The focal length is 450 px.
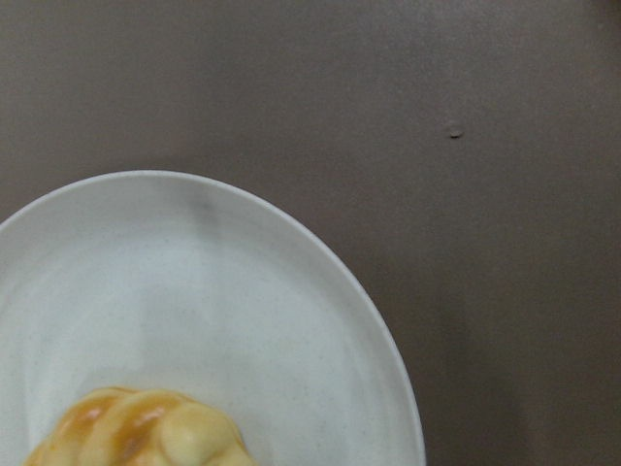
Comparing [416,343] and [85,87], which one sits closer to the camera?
[416,343]

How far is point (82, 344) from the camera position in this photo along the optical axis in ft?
0.620

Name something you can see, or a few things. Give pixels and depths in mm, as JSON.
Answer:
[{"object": "plate", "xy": [194, 291], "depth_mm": 181}]

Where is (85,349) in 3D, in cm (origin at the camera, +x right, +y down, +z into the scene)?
(-9.5, 5.0, 18.9)

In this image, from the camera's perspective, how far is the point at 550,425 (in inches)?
6.12

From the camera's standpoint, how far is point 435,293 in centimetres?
16.6

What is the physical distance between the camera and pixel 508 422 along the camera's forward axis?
0.519 feet

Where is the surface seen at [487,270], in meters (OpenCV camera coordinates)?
(0.064, 0.014, 0.163)

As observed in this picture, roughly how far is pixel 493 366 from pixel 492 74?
0.350 feet

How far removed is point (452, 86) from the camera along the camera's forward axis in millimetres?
168

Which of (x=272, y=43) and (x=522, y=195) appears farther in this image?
(x=272, y=43)

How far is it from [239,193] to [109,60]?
0.304 ft

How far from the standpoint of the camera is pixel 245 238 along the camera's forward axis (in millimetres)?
175

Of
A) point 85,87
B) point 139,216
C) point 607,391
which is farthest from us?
point 85,87

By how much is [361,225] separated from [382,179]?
0.020 m

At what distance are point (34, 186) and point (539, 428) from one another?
0.229 metres

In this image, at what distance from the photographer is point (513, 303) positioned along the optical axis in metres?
0.160

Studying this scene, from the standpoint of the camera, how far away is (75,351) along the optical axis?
0.621 feet
